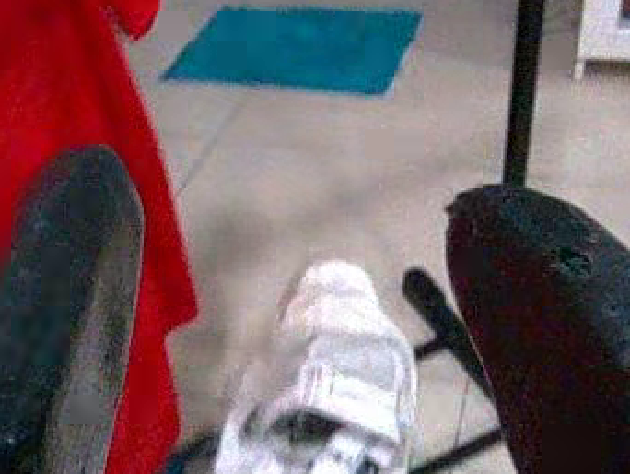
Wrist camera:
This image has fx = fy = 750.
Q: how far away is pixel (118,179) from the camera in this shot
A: Looks like 9.0 cm.
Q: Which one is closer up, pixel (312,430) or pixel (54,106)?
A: Pixel (54,106) sits closer.
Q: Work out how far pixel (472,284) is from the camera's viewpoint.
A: Estimated at 10.0 cm.
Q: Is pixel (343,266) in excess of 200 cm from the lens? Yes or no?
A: no
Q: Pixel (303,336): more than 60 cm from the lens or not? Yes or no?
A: yes
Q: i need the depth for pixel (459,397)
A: Around 93.0 cm.
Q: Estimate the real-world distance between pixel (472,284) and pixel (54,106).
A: ~43.8 cm
